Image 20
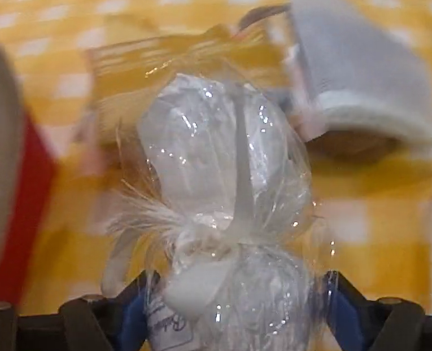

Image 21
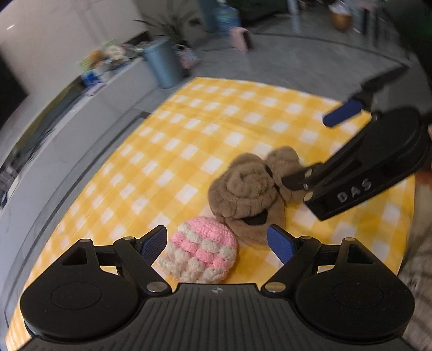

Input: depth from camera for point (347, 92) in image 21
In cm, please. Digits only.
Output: 89.5
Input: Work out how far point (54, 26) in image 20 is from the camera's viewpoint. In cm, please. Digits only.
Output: 35.7
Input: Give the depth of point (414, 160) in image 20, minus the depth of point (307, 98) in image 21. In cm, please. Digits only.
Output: -11.7
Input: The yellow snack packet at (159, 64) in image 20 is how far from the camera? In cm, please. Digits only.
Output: 21.7
